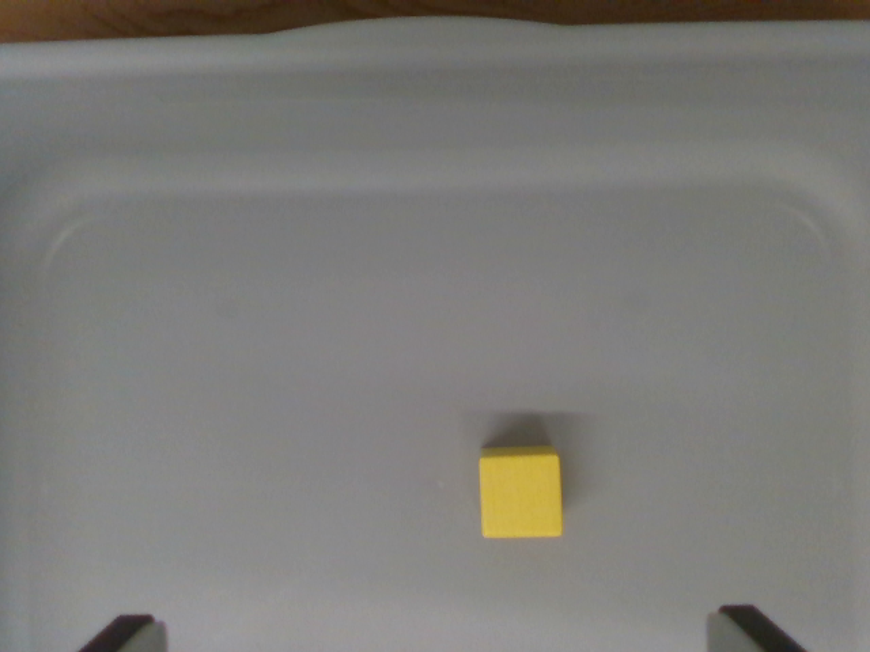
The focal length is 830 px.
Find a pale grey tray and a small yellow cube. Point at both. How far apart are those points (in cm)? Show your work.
Pale grey tray: pixel (408, 272), depth: about 49.9 cm
Small yellow cube: pixel (519, 493), depth: about 45.4 cm
Difference in the image plane: about 14.0 cm
Depth difference = 49.9 - 45.4 = 4.5 cm
Straight-line distance = sqrt(difference in the image plane^2 + depth difference^2) = sqrt(14.0^2 + 4.5^2) = 14.7 cm
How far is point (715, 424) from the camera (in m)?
0.491
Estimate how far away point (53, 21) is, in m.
0.511
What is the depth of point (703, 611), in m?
0.489
